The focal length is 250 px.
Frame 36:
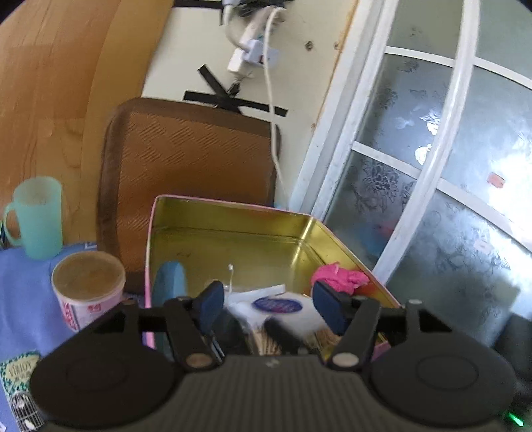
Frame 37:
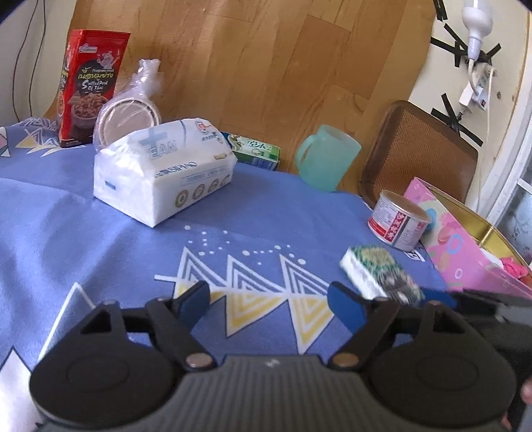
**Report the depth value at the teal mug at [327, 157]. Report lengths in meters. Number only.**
0.395

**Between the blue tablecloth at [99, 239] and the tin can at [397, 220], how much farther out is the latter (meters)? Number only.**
0.140

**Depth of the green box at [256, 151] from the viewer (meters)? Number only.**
0.413

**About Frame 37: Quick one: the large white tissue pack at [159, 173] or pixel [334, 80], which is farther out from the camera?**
pixel [334, 80]

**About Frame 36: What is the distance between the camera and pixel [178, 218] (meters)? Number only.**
0.396

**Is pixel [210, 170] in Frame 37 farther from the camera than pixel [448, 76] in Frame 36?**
no

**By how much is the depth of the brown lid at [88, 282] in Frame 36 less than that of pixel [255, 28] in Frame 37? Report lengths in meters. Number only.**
0.149

